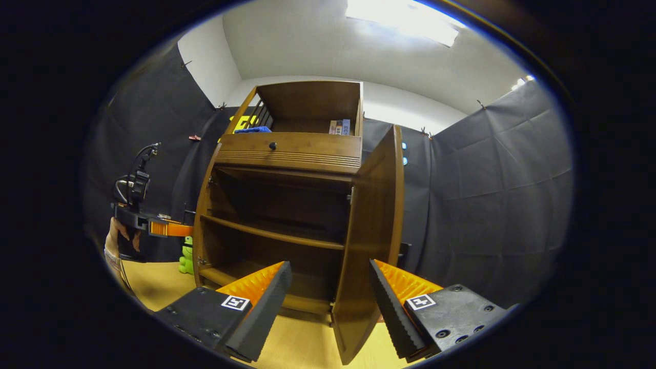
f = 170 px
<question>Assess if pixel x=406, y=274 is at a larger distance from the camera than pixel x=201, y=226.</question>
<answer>no</answer>
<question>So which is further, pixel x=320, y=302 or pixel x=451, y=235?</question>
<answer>pixel x=451, y=235</answer>
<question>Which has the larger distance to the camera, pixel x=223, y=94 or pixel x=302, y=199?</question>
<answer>pixel x=223, y=94</answer>
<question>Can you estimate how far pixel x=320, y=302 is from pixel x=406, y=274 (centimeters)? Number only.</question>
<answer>58.8</answer>
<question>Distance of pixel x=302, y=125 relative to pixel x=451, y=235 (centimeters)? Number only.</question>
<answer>125.2</answer>
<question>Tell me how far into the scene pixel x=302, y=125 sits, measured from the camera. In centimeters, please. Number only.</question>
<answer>103.8</answer>
